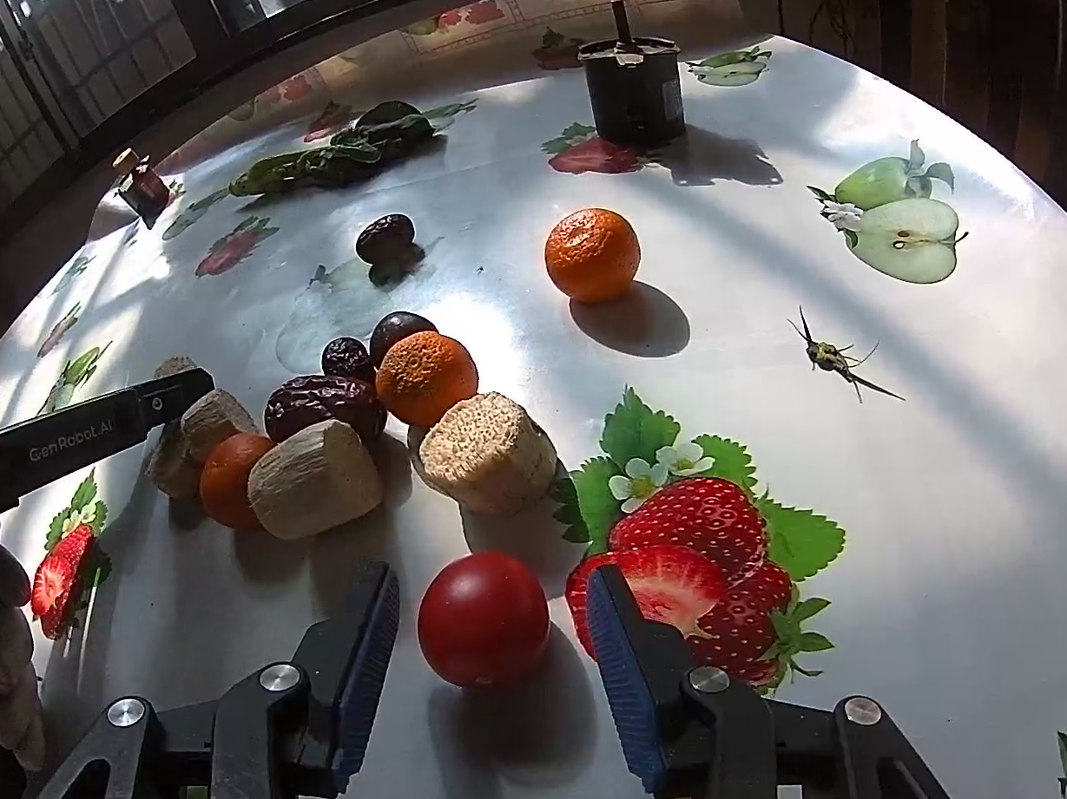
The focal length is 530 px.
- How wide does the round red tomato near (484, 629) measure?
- 1.1 inches
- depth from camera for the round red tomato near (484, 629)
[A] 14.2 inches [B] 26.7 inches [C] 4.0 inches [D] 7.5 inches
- C
